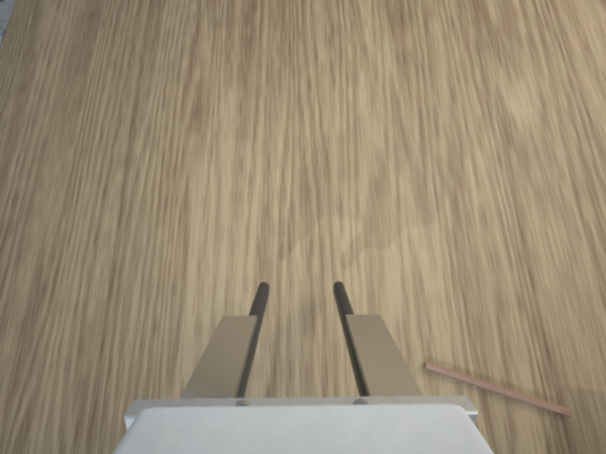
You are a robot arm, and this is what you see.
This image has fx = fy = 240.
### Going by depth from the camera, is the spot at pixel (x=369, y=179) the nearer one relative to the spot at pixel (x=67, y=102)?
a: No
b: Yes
b

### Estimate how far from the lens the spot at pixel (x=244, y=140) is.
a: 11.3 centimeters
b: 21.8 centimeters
b

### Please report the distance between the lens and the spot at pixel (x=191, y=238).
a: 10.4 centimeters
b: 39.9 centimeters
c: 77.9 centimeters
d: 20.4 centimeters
d

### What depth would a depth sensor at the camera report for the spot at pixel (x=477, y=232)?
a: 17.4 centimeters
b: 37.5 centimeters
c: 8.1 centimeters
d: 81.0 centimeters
a

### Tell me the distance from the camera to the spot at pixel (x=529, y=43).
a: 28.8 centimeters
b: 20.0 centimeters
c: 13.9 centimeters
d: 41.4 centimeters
b

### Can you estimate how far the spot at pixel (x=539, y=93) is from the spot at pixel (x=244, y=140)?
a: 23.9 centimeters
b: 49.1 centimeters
a

